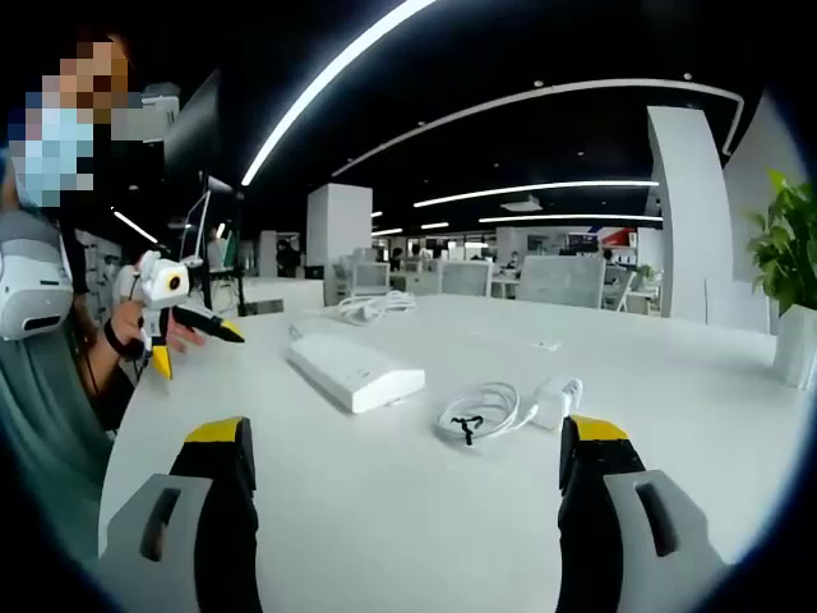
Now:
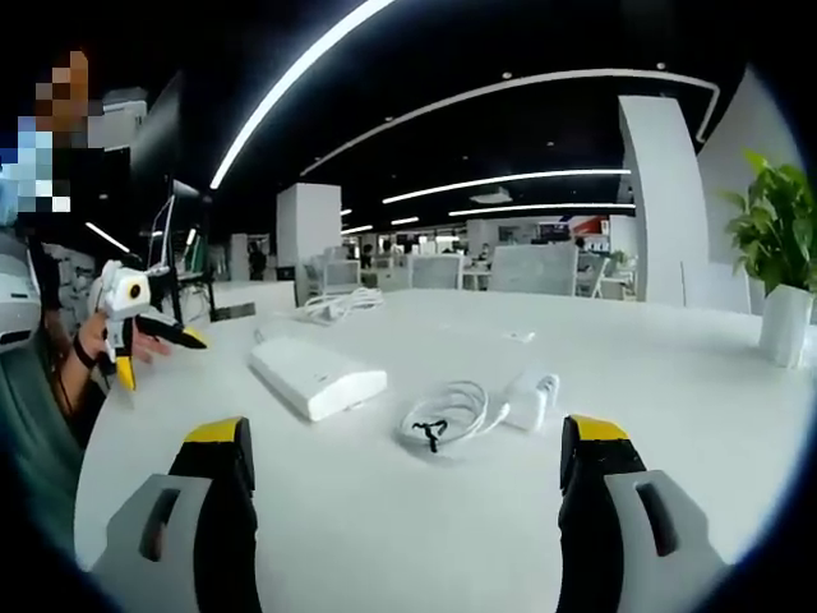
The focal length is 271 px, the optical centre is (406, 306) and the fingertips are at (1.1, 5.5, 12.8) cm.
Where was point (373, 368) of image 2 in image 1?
[412, 367]
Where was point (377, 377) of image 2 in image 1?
[416, 376]
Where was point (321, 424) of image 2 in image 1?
[361, 417]
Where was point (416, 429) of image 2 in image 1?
[454, 424]
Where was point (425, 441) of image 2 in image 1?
[462, 435]
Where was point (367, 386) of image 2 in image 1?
[406, 383]
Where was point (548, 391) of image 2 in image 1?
[573, 395]
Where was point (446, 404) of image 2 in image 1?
[479, 403]
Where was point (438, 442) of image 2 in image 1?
[473, 436]
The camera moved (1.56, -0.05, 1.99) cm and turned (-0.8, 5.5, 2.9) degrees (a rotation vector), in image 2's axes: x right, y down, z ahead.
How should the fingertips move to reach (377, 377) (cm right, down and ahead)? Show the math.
In image 1: (416, 376)
Lens distortion: too large to triangulate
Depth by eye ≈ 26.4 cm
Right of the camera ≈ -2.9 cm
Down from the camera ≈ 7.1 cm
Offset = (right, down, depth) − fingertips = (-2.9, 7.1, 26.4) − (1.1, 5.5, 12.8) = (-4.0, 1.6, 13.6) cm
Between the fingers? no
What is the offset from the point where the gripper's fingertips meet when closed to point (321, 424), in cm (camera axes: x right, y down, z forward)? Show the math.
In image 1: (361, 417)
Lens distortion: too large to triangulate
Depth by eye ≈ 21.5 cm
Right of the camera ≈ -7.6 cm
Down from the camera ≈ 10.5 cm
Offset = (right, down, depth) − fingertips = (-7.6, 10.5, 21.5) − (1.1, 5.5, 12.8) = (-8.7, 5.0, 8.7) cm
Between the fingers? no
